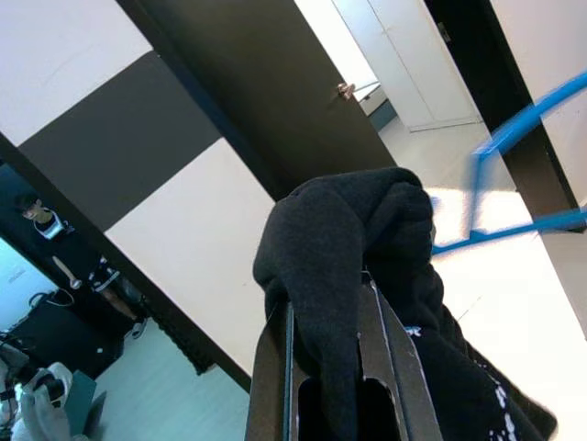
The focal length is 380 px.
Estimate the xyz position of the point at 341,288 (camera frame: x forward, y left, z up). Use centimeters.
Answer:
(7.4, -0.9, -1.4)

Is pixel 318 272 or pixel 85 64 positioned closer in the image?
pixel 318 272

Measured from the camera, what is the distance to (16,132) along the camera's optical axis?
2.479 feet

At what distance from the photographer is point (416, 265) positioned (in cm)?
11.4

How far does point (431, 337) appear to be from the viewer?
104 millimetres

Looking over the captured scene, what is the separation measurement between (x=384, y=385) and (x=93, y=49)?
0.936m

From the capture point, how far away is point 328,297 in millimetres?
72

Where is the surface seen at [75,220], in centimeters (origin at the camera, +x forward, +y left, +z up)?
(80.5, 47.0, -1.4)

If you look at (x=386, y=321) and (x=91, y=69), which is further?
(x=91, y=69)

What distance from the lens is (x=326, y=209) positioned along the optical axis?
90mm

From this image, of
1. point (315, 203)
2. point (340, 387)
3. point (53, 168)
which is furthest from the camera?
point (53, 168)

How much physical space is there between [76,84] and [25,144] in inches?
6.34

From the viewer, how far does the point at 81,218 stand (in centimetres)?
80.7

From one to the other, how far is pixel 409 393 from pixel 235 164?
87.4 centimetres

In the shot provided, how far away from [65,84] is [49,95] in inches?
1.45

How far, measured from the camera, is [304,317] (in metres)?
0.070

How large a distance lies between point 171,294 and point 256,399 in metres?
0.879

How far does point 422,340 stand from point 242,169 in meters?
0.839

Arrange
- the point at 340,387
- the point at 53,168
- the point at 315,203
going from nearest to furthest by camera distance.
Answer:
the point at 340,387 → the point at 315,203 → the point at 53,168

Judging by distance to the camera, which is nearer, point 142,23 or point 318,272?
point 318,272

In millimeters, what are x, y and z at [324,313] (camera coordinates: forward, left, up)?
(70, -5, -18)

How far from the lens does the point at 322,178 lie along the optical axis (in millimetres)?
102

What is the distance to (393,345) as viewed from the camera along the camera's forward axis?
0.070 meters
